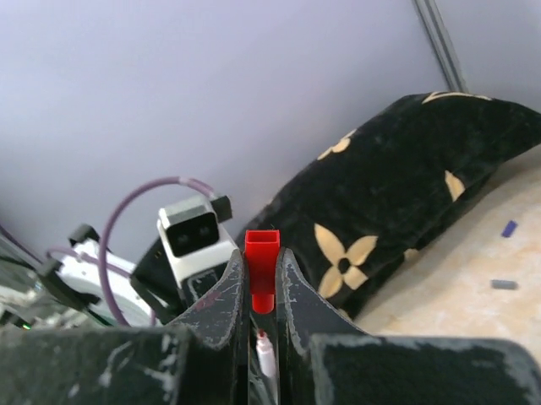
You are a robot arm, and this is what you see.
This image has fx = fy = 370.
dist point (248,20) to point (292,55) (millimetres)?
about 113 millimeters
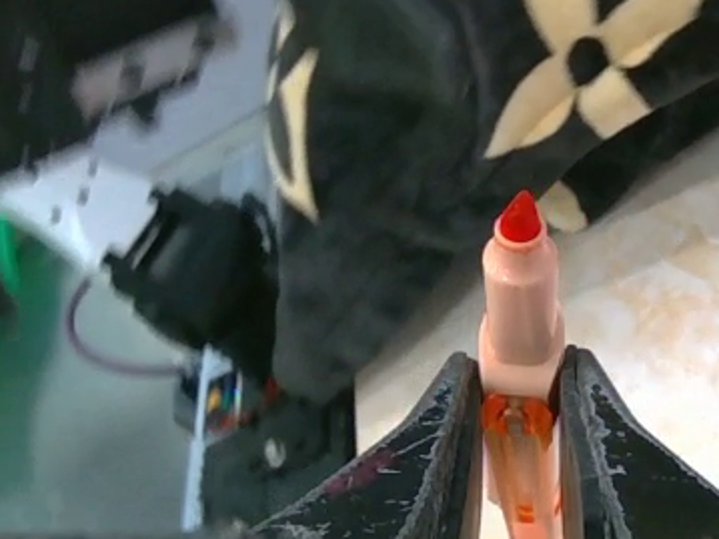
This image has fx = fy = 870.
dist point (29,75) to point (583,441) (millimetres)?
about 169 millimeters
